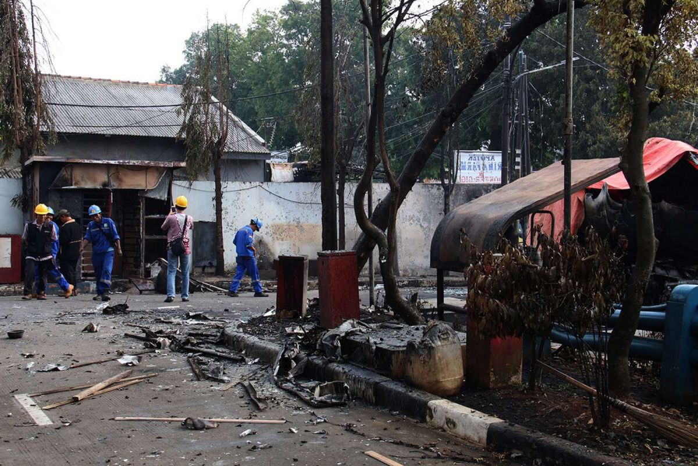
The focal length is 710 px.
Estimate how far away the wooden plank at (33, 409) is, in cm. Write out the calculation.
Opposite edges: (19, 394), (47, 425)
Actual span ≈ 35.3 cm
Span in the image = √((47 - 19)² + (425 - 394)²) = 42 px
Distance from the camera = focal length × actual span / span in the image = 710 × 35.3 / 42 = 596.7 cm
